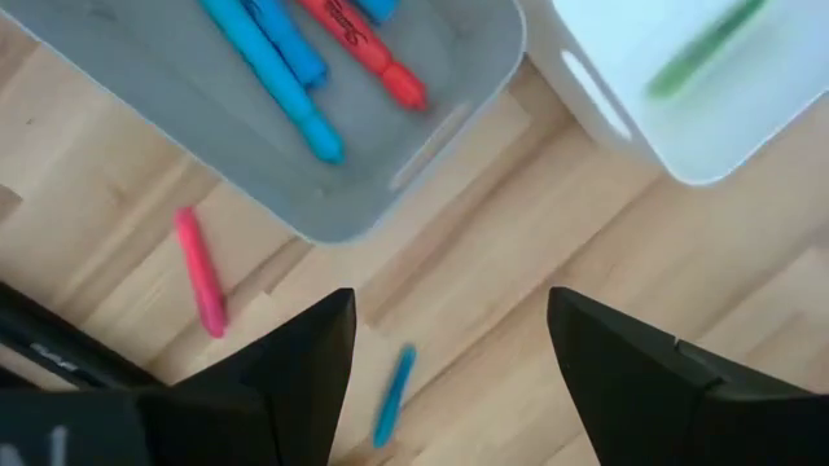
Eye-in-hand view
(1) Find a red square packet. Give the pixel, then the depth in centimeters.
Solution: Red square packet not visible.
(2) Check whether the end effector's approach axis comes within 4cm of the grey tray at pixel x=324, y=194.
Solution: Nope.
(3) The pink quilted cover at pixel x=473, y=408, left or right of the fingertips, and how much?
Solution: Not found.
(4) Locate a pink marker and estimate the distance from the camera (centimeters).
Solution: x=201, y=271, 26.8cm
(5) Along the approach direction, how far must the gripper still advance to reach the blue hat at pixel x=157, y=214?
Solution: Blue hat not visible.
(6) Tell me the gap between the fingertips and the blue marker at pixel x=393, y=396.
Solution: Roughly 23.4cm.
